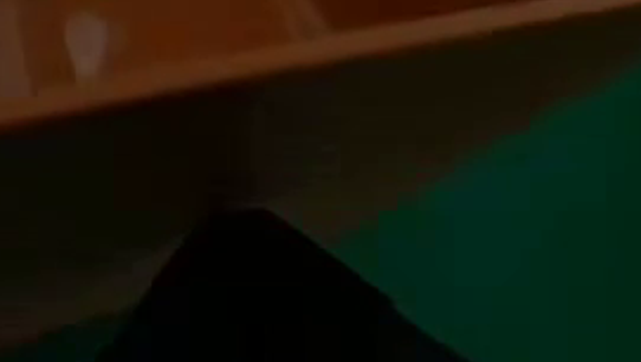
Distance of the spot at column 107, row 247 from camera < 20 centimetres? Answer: yep
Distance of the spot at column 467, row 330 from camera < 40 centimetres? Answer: yep
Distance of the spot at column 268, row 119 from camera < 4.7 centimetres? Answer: nope
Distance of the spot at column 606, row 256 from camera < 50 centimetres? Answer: yep
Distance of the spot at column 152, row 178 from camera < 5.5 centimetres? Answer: nope
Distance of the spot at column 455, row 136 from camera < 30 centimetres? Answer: yep
